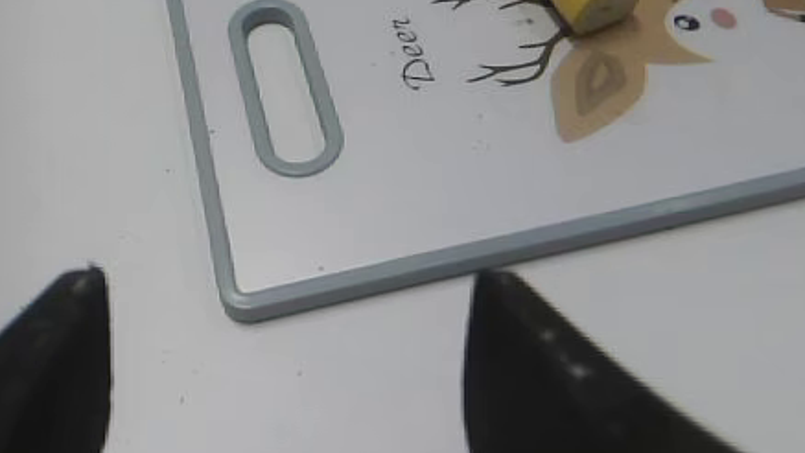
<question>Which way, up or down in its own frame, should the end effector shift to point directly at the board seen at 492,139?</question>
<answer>down</answer>
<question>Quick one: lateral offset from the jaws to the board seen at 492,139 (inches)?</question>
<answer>right: 3.7</answer>
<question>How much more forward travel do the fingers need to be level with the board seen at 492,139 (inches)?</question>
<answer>10.5</answer>
